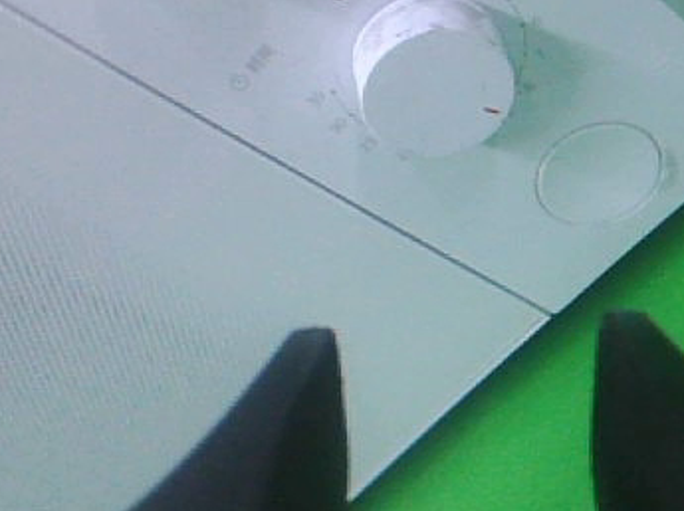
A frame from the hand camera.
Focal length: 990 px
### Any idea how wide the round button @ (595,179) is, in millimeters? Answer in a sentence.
The round button @ (595,179) measures 34mm across.

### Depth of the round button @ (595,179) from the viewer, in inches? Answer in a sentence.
In camera coordinates, the round button @ (595,179) has a depth of 10.5in.

